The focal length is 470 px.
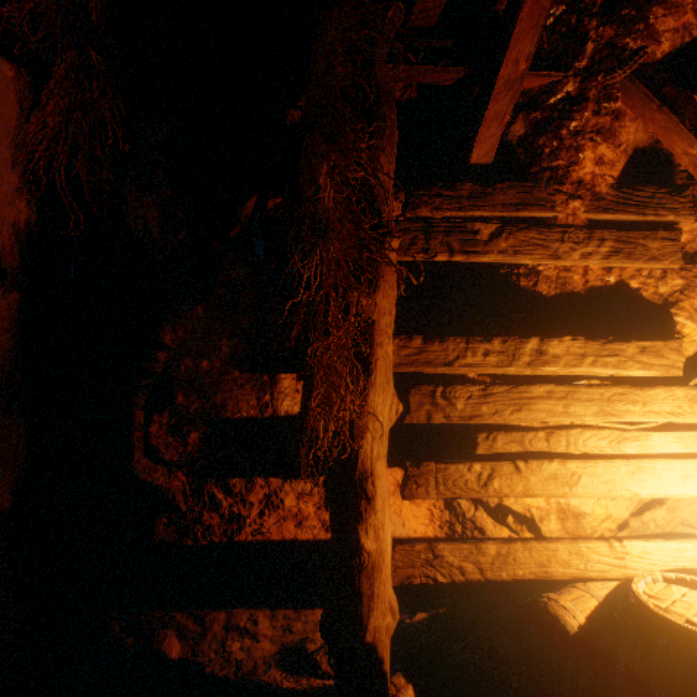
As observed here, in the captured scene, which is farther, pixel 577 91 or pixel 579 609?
pixel 579 609

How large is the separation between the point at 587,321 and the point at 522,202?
954 millimetres

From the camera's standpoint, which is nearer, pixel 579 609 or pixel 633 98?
pixel 633 98

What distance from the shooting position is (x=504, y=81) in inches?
102

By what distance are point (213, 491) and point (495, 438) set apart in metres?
1.94

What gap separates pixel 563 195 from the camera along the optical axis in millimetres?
3001

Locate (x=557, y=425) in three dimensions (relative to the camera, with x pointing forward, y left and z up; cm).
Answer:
(344, -147, -54)

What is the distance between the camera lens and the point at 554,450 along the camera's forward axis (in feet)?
10.3

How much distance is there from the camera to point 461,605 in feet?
12.1

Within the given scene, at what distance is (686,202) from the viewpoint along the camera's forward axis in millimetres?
3141

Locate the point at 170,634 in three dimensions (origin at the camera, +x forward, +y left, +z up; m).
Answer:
(3.19, 1.23, -1.96)

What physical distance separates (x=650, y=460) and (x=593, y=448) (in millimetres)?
397

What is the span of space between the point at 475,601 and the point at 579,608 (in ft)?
3.09

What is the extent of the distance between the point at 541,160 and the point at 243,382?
2.39 meters

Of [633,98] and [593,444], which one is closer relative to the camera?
[633,98]

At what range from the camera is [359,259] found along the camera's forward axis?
231 cm

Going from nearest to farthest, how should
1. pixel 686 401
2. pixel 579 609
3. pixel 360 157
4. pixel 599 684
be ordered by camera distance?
pixel 360 157 < pixel 599 684 < pixel 579 609 < pixel 686 401

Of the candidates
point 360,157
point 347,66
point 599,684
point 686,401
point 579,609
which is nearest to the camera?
point 347,66

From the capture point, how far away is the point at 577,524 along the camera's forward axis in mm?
3680

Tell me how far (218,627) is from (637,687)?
2.49m

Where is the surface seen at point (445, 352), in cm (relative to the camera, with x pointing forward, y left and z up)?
(299, -60, -2)

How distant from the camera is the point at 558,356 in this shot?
3079mm

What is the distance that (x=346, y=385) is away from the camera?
231 cm
